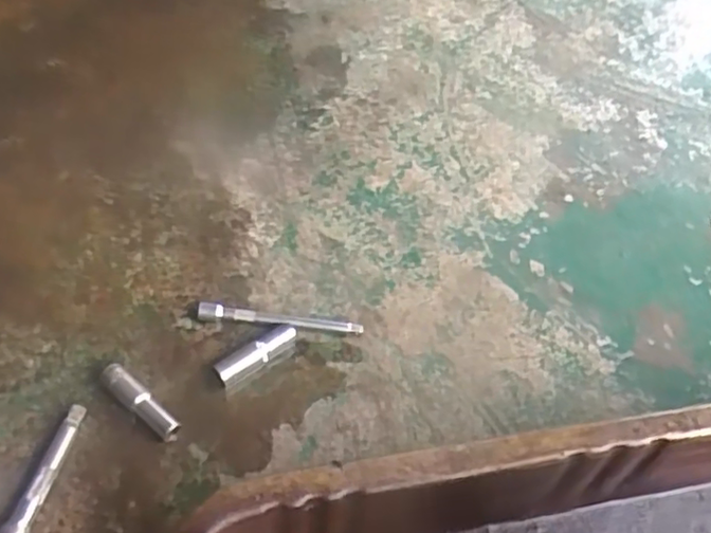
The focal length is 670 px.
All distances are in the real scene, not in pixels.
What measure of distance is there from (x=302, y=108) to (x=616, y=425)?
1.760 ft

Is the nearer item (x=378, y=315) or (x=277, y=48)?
(x=378, y=315)

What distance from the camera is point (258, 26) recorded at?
95.7 cm

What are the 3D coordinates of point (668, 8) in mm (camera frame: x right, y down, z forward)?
(502, -414, 1077)

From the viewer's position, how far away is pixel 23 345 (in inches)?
23.37

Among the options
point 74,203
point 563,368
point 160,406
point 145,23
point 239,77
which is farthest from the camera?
point 145,23

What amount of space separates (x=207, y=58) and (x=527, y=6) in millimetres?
499

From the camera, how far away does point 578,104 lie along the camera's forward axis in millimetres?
885

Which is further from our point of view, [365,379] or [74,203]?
[74,203]

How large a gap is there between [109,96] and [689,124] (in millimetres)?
741

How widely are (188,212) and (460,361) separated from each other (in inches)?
12.52

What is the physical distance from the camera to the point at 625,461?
480 millimetres

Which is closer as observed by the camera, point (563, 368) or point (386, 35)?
point (563, 368)

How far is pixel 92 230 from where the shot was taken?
679mm

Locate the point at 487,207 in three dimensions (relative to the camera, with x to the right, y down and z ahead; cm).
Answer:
(14.7, -6.6, 75.0)

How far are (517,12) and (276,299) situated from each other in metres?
0.65

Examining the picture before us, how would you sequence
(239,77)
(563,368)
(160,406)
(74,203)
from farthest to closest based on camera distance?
1. (239,77)
2. (74,203)
3. (563,368)
4. (160,406)

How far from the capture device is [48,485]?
0.50m

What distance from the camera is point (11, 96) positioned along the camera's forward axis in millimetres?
797

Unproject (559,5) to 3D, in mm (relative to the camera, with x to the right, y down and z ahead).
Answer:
(321, -412, 1059)

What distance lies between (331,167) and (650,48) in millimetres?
550

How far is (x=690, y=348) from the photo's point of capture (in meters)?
0.64

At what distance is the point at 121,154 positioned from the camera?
0.75m
